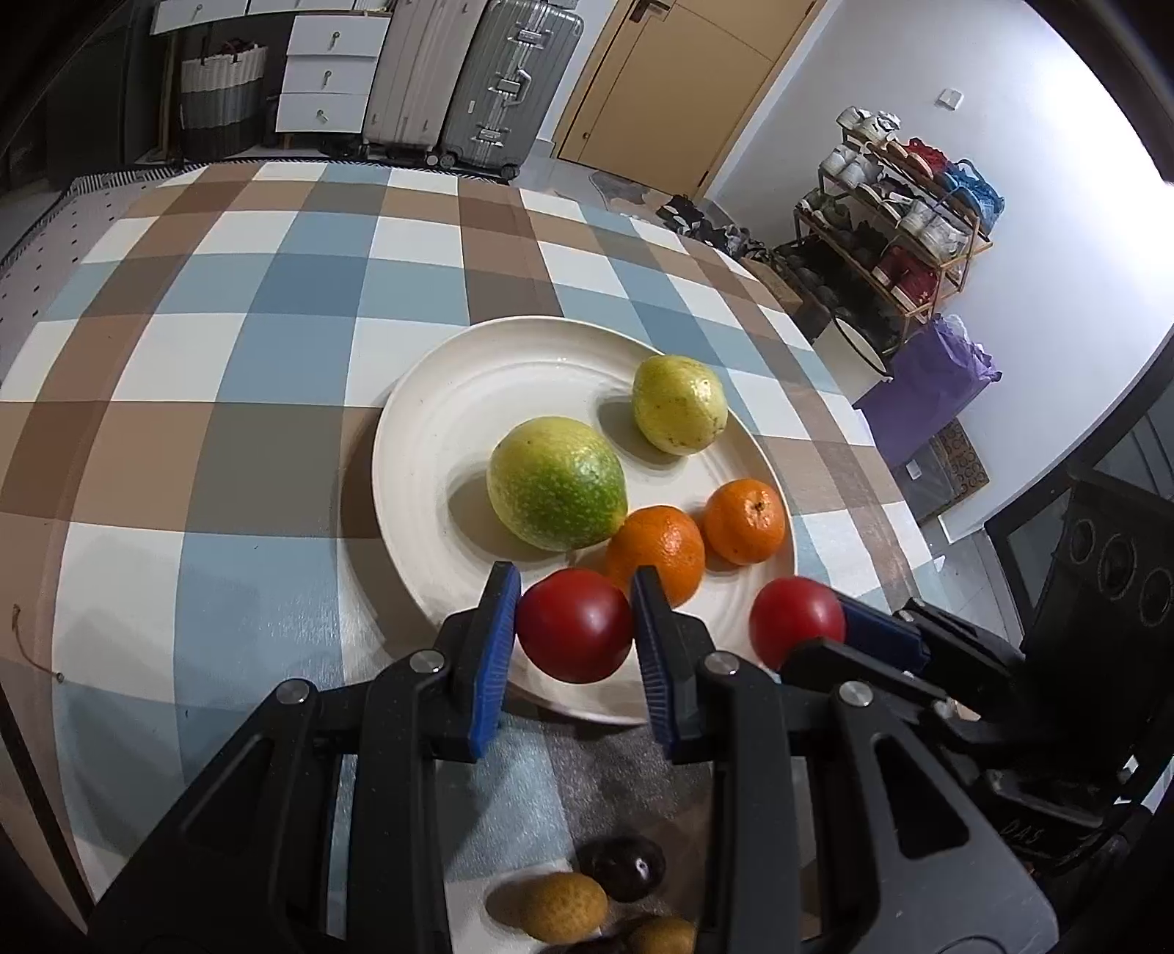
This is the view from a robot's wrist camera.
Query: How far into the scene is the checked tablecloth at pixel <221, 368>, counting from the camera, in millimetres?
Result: about 164 millimetres
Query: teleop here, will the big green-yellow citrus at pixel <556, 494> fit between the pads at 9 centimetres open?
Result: yes
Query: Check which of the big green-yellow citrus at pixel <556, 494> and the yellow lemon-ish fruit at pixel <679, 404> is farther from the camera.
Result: the yellow lemon-ish fruit
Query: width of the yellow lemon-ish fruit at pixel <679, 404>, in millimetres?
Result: about 49 millimetres
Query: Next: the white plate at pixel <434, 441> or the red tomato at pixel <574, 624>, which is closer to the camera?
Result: the red tomato
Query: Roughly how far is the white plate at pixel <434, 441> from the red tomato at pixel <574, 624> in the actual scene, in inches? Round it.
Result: about 4 inches
